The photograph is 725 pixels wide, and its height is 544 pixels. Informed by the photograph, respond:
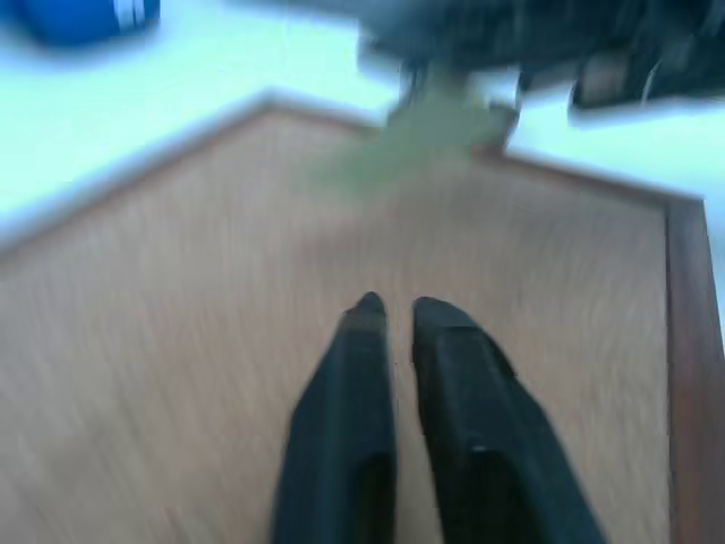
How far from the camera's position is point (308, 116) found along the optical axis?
0.324m

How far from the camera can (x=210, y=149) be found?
284 millimetres

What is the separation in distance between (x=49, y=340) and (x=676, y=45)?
0.224m

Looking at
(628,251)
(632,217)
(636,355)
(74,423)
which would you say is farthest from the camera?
(632,217)

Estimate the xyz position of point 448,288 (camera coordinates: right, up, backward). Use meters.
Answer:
(0.036, -0.006, -0.191)

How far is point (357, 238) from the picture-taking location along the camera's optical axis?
216mm

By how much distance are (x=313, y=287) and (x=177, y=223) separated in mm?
84

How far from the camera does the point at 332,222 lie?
0.225 metres

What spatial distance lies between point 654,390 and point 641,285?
0.058 metres

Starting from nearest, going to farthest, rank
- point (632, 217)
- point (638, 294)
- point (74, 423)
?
point (74, 423) < point (638, 294) < point (632, 217)

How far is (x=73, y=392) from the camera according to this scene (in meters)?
0.149

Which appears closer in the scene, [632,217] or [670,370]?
[670,370]

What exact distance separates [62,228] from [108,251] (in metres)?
0.034

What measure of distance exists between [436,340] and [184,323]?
0.127 meters

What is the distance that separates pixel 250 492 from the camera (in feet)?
0.414

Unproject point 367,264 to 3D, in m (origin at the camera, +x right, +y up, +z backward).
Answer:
(0.002, 0.004, -0.201)

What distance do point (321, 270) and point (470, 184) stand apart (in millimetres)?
113

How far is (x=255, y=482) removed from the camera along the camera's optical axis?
0.128 metres

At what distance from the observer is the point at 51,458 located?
0.132m

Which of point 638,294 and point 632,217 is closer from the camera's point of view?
point 638,294

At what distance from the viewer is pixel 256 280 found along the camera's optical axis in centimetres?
19.2

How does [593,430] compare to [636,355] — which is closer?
[593,430]

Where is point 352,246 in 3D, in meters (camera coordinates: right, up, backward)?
(-0.004, 0.013, -0.211)
